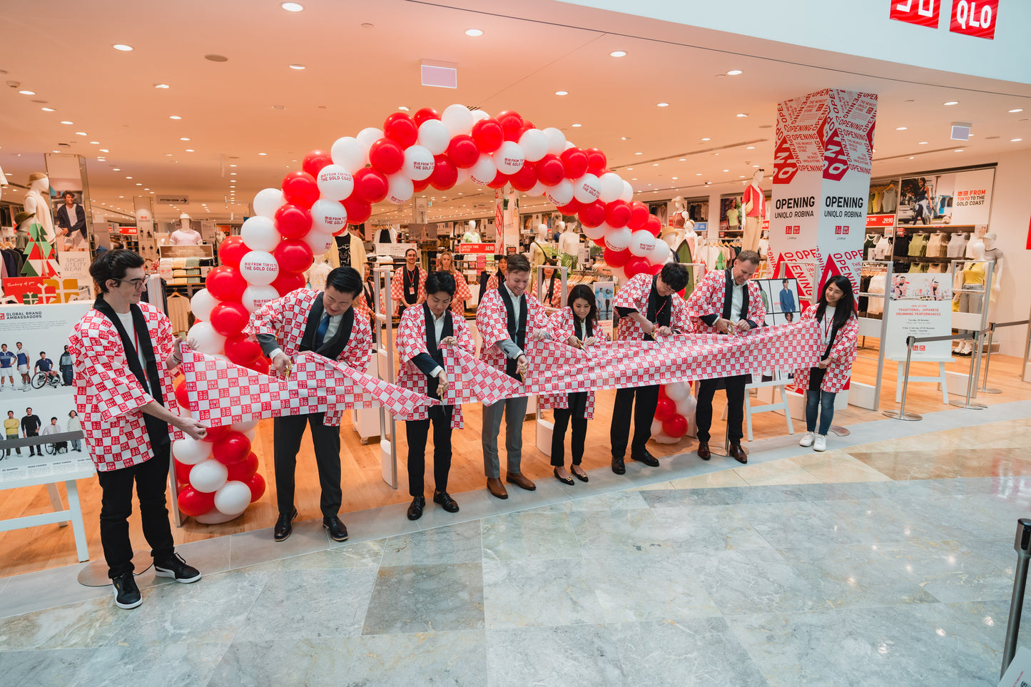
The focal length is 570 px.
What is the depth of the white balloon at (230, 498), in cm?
359.6
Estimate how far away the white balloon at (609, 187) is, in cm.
471.9
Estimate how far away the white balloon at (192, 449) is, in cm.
349.0
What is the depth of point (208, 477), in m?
3.523
